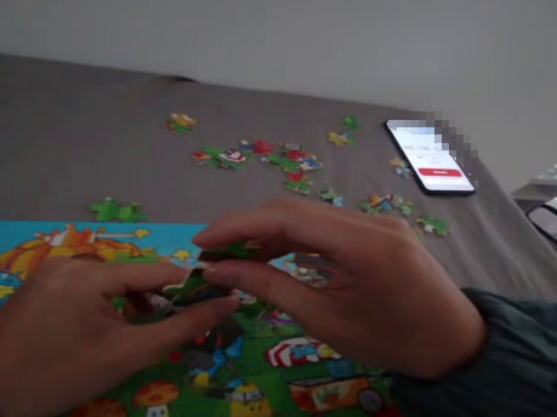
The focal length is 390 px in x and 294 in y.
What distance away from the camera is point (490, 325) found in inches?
6.12

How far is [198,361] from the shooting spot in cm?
24.1

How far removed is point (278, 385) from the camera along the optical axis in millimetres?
247

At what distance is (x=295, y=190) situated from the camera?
0.39 m

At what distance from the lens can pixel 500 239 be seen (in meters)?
0.44

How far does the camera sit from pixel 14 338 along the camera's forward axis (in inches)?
5.83

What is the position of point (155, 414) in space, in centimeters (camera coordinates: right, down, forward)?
(-6.8, 15.3, 21.3)

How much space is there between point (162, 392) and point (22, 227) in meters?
0.17

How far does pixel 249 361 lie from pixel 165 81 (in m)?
0.40

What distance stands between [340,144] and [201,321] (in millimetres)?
352

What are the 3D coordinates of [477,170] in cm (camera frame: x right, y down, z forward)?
(26.7, -6.7, 52.3)

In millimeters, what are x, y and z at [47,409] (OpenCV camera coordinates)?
(-89, 104, 148)

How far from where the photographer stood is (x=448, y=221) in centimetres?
43.3

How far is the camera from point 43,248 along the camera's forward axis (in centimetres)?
26.3

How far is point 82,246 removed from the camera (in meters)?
0.28
